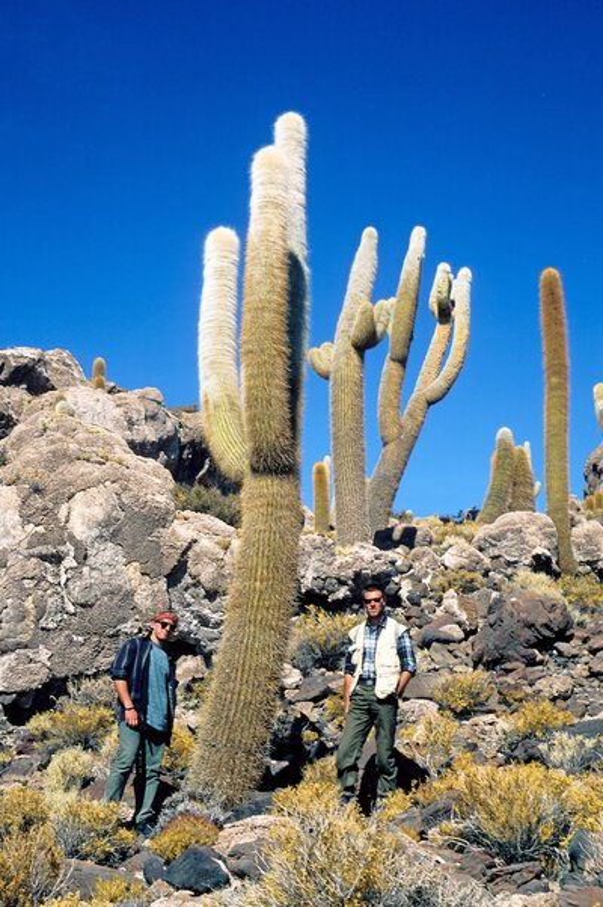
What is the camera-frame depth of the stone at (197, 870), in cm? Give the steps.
Edges: (164, 875), (229, 875)
Real size parallel to the image plane ≈ 37.2 cm
Size in pixels = 229 - 164 = 65 px
Focal length ≈ 900 px
Distance from the camera = focal length × real size / size in pixels = 900 × 37.2 / 65 = 515.1 cm
